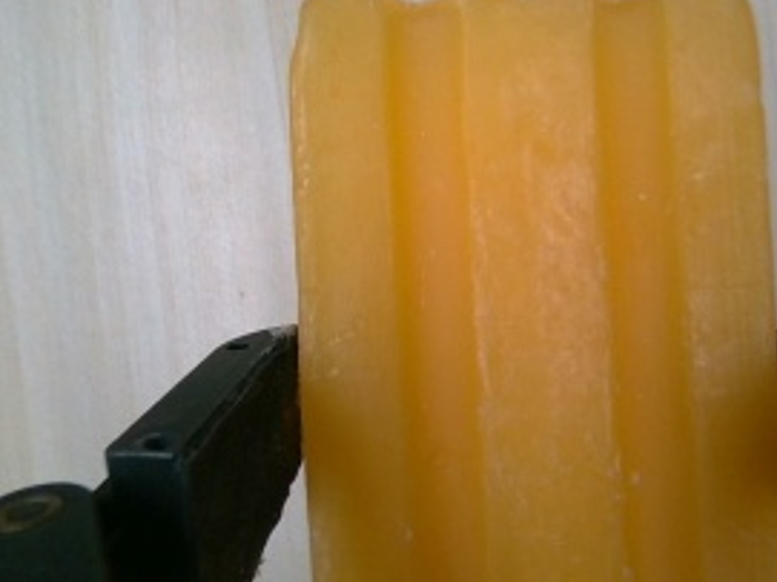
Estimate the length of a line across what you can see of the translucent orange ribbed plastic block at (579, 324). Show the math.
Physical span ~ 6.9 cm
Edge pixels: (302, 336), (772, 317)
Apparent span = sqrt((772 - 302)**2 + (336 - 317)**2) = 470 px
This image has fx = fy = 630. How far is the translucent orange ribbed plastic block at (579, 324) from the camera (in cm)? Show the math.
Distance from the camera = focal length * physical span / apparent span = 630 * 6.9 / 470 = 9.2 cm
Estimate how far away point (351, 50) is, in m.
0.090
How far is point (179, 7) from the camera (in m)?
0.175
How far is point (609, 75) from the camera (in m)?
0.092
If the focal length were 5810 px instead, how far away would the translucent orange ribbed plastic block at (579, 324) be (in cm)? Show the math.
Distance from the camera = focal length * physical span / apparent span = 5810 * 6.9 / 470 = 85.3 cm
